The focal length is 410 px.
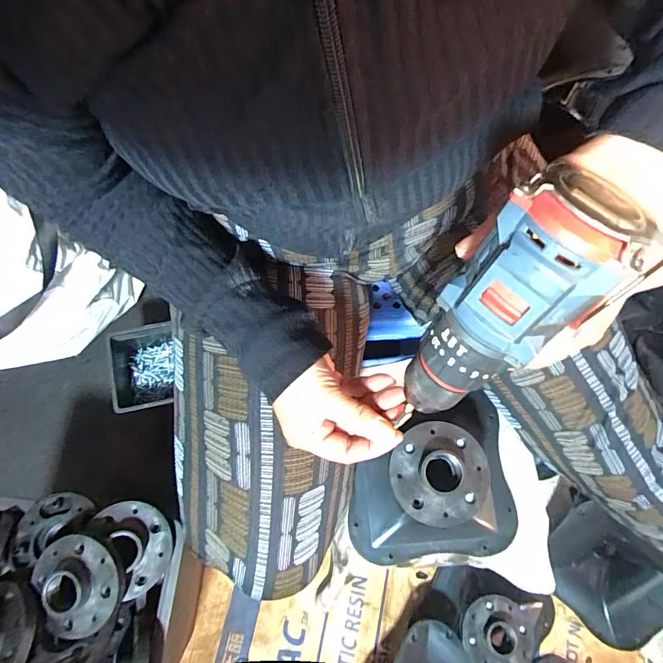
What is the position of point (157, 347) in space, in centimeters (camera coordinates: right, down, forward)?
(-30.8, 2.9, 72.9)

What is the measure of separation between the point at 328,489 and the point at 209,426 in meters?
0.128

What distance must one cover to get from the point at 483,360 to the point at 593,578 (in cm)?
64.8

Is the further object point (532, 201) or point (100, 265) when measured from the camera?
point (100, 265)

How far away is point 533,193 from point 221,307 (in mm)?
221

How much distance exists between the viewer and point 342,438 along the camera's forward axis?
318 mm

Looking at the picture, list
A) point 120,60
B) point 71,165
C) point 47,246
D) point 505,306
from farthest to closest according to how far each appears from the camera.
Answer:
point 47,246 → point 71,165 → point 505,306 → point 120,60

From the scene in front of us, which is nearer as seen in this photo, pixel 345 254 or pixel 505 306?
pixel 505 306

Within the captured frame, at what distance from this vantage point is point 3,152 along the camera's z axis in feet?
0.774

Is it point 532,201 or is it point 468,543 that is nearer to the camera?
point 532,201

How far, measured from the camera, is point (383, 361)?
20.08 inches

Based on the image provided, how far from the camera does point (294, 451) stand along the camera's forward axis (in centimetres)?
37.6

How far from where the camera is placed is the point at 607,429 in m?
0.391

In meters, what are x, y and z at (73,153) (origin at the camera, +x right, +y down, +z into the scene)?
(-0.154, -0.106, 0.245)

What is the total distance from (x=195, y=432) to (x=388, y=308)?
280mm

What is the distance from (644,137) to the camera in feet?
0.637

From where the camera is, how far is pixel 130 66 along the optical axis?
0.516 ft

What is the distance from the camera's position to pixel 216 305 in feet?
1.018

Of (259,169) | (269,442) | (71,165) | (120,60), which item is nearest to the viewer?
(120,60)

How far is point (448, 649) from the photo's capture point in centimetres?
58.5

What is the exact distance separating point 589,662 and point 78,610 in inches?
28.94

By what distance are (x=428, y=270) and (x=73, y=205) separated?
1.065 ft

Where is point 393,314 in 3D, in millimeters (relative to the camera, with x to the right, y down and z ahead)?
(81, -22, 536)
